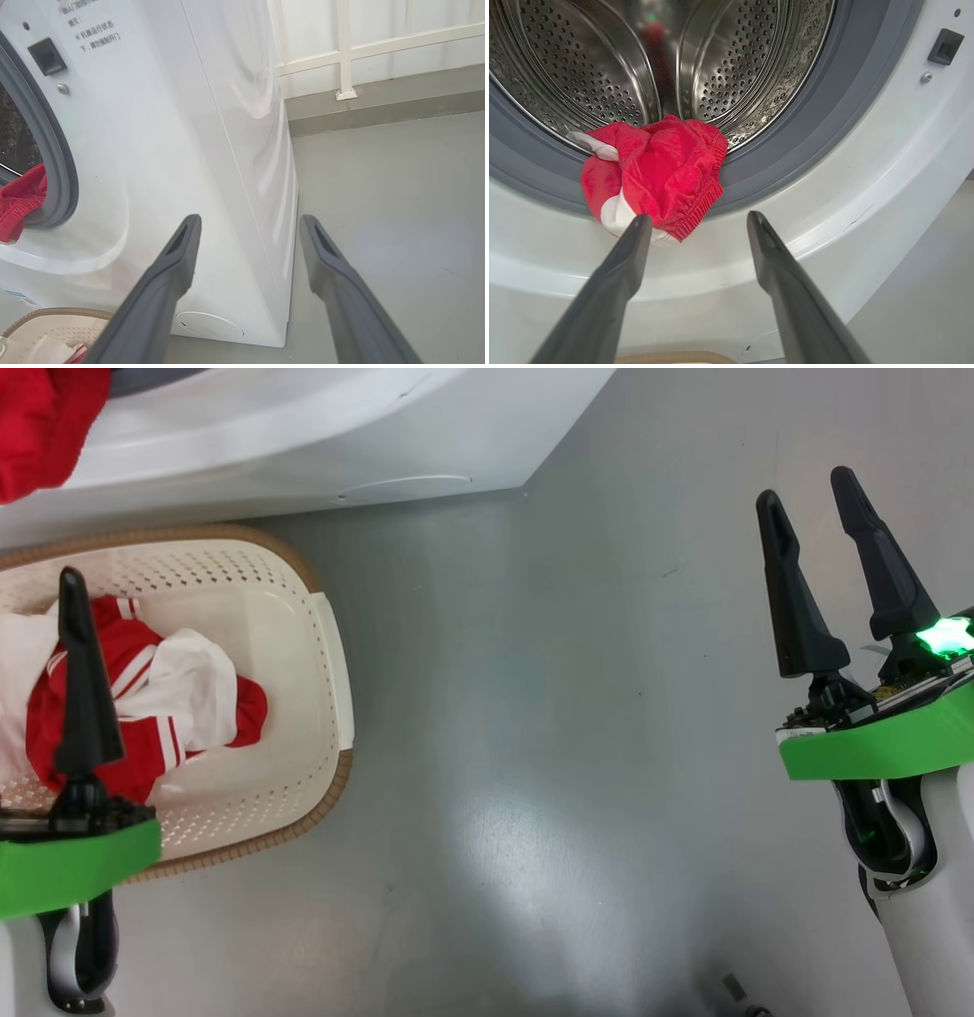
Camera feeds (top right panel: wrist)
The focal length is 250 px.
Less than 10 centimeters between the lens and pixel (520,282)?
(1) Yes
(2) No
2
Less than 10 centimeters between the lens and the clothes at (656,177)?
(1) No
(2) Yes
1
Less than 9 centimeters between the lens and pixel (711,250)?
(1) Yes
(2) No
2
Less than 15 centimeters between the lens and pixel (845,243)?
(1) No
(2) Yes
1
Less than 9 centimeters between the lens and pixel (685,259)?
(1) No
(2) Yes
1
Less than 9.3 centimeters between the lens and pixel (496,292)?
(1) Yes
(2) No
2
